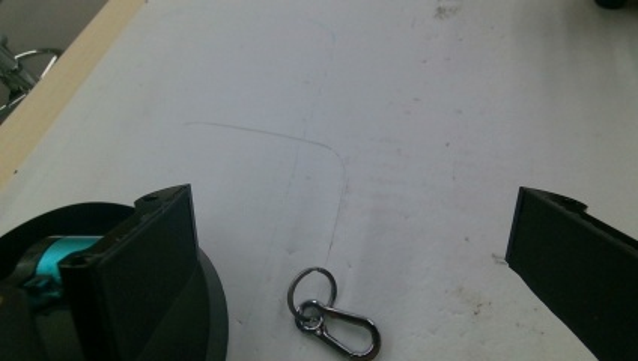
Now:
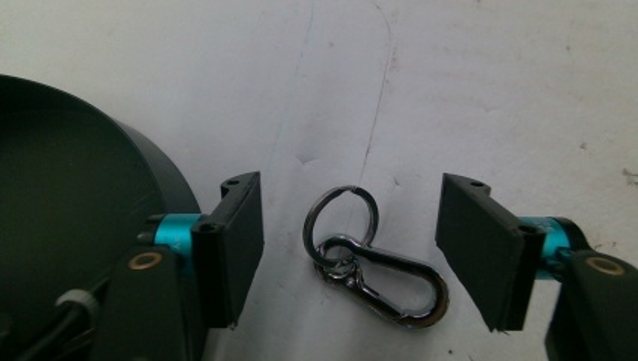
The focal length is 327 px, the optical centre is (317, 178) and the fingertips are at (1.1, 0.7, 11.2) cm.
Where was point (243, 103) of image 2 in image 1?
[252, 215]
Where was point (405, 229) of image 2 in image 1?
[354, 296]
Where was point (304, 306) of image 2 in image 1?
[289, 351]
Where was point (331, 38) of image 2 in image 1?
[308, 174]
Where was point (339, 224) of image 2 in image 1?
[312, 293]
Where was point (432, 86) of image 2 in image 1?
[371, 203]
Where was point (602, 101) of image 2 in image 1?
[476, 210]
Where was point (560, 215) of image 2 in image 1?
[455, 285]
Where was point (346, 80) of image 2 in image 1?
[317, 200]
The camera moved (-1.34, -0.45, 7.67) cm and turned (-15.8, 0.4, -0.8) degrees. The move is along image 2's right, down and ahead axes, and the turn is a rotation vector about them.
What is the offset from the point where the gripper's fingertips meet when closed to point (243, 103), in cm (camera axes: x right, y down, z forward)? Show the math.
In image 1: (252, 215)
Lens distortion: small
Without the rotation = (252, 215) rotated by (15.8, -0.4, 0.8) degrees = (249, 123)
Shift in y = 123 - 103 = 20 px
Pixels from centre = 123 - 178 = -55 px
Depth = (focal length × move down - pixels from centre × move ahead) / shift = (327 × (-0.45) - (-55) × 7.67) / 20 = (-147.15 - (-421.85)) / 20 = 274.7 / 20 = 13.7 cm
Right of the camera = (x - centre x) × depth / focal length = (243 - 317) × 13.7 / 327 = -3.1 cm
Down from the camera = (y - centre y) × depth / focal length = (103 - 178) × 13.7 / 327 = -3.1 cm
Offset = (right, down, depth) - fingertips = (-3.1, -3.1, 13.7) - (1.1, 0.7, 11.2) = (-4.2, -3.8, 2.5) cm
Is that point where the fingertips would close? no
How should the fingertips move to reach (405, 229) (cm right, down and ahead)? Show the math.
In image 1: (354, 296)
Lens distortion: small
Without the rotation = (354, 296) rotated by (15.8, -0.4, 0.8) degrees = (349, 202)
Shift in x = 349 - 405 = -56 px
Pixels from centre = 349 - 317 = 32 px
Depth = (focal length × move right - pixels from centre × move ahead) / shift = (327 × (-1.34) - 32 × 7.67) / (-56) = (-438.18 - 245.44) / (-56) = -683.62 / (-56) = 12.2 cm
Right of the camera = (x - centre x) × depth / focal length = (405 - 317) × 12.2 / 327 = 3.3 cm
Down from the camera = (y - centre y) × depth / focal length = (229 - 178) × 12.2 / 327 = 1.9 cm
Offset = (right, down, depth) - fingertips = (3.3, 1.9, 12.2) - (1.1, 0.7, 11.2) = (2.2, 1.2, 1.0) cm
Is that point where the fingertips would close? maybe
